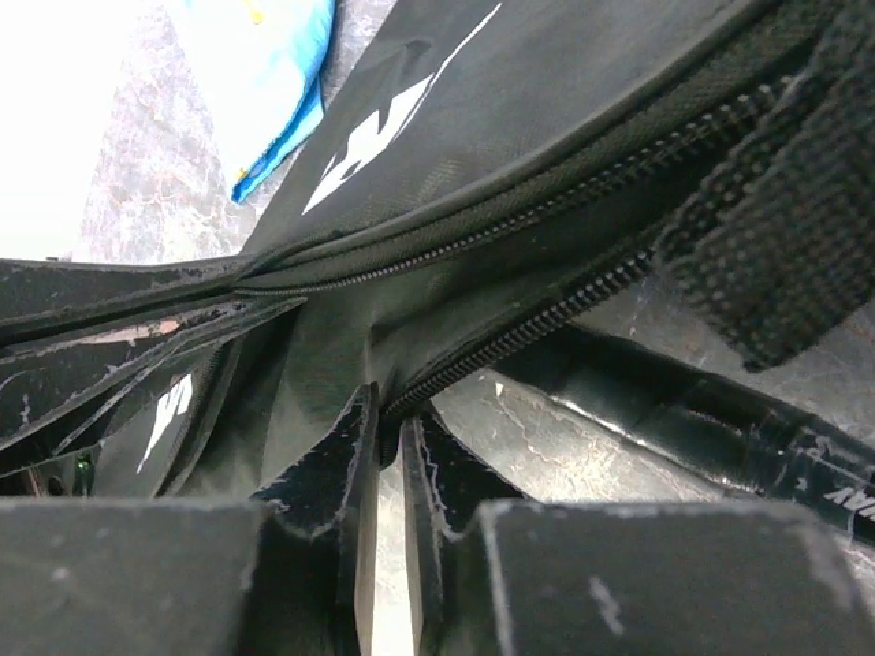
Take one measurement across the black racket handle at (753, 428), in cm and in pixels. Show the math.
True span ≈ 2.2 cm
Endpoints: (729, 489), (768, 395)
Span in the image = √((768 − 729)² + (489 − 395)²) = 102 px
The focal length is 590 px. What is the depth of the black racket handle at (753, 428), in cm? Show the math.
Distance from the camera = focal length × true span / span in the image = 590 × 2.2 / 102 = 12.7 cm
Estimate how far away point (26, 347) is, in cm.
12.5
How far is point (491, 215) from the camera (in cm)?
10.9
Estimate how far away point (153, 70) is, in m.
0.492
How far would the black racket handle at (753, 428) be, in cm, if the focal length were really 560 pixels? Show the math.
Distance from the camera = focal length × true span / span in the image = 560 × 2.2 / 102 = 12.1 cm
